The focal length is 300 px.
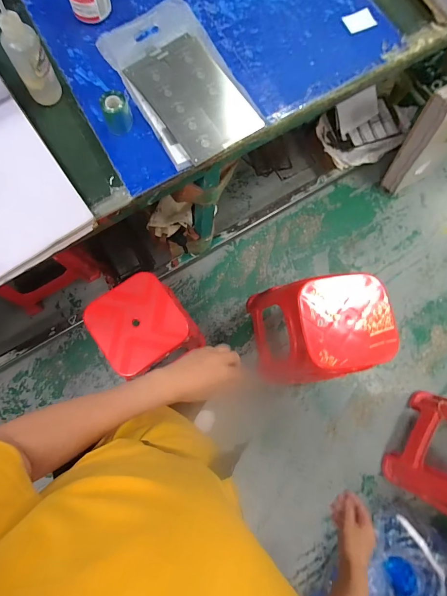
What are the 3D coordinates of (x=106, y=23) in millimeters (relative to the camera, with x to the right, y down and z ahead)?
(-309, -708, 775)

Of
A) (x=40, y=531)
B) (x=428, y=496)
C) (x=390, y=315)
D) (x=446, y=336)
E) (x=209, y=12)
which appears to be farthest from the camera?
(x=446, y=336)

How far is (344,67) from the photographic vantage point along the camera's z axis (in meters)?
0.806

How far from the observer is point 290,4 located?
841 millimetres

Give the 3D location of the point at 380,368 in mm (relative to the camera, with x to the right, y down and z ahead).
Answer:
(713, 331, 1478)

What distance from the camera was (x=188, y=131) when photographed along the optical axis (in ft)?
2.357

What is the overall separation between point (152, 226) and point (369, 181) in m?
1.148

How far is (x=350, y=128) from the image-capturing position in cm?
153.4

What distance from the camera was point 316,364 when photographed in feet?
3.147

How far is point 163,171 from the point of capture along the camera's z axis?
27.74 inches

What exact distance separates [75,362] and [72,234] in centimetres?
92.0

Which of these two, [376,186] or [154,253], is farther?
[376,186]

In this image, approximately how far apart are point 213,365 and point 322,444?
3.790 feet

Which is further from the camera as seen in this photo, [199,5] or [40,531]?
[199,5]

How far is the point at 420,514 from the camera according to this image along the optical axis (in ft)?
4.384

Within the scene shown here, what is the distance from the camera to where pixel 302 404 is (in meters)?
1.381

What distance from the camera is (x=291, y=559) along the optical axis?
3.981 ft

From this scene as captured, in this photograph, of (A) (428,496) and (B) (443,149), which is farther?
(B) (443,149)

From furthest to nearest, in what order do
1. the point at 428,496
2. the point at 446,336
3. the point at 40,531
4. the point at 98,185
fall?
1. the point at 446,336
2. the point at 428,496
3. the point at 98,185
4. the point at 40,531

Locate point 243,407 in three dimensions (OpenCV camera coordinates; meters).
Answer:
(0.076, 0.486, 1.342)

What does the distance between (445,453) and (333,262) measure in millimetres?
963

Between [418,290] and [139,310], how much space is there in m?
1.332

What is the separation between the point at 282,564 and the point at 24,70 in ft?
5.786
